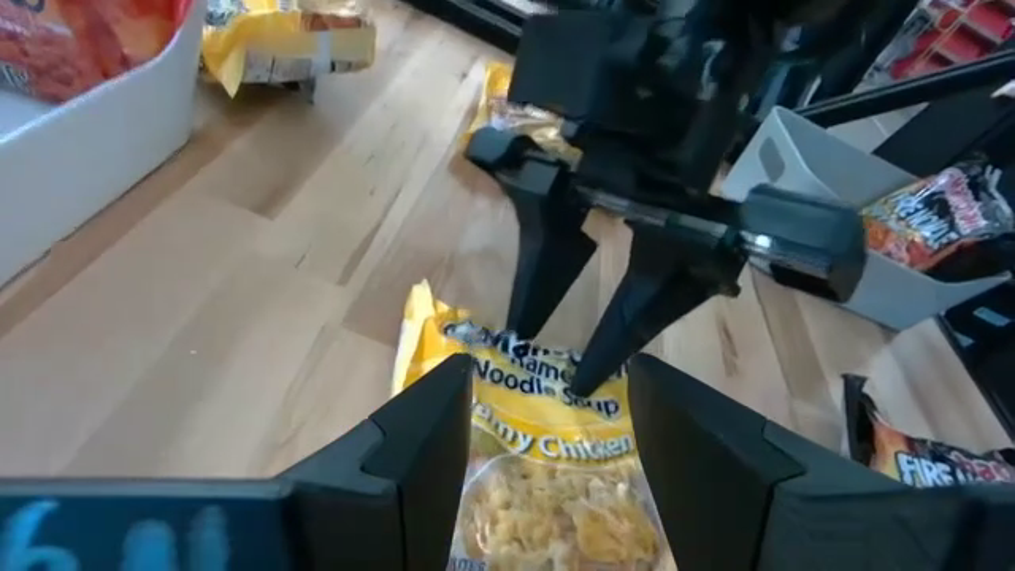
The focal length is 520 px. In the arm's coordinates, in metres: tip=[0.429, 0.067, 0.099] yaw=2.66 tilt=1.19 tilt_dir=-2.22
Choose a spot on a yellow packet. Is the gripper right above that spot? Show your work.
Yellow packet: at (559, 514)
Where the gripper would land: (426, 552)
Error right in the picture ~ 0.034 m
Error up in the picture ~ 0.006 m
Picture right, in the arm's axes = (cos(yaw), sin(yaw)) = (cos(2.66), sin(2.66)) = (-0.886, 0.463)
Picture up, in the arm's axes = (-sin(yaw), cos(yaw)) = (-0.463, -0.886)
Move = error right * picture right + error up * picture up = 0.034 * (-0.886, 0.463) + 0.006 * (-0.463, -0.886) = (-0.033, 0.010) m
Target = tip + move = (0.429, 0.067) + (-0.033, 0.010) = (0.396, 0.077) m
Length of the move = sqrt((-0.033)**2 + 0.010**2) = 0.034 m
Lined up (within 0.02 m)? 0.034 >= 0.02, so no
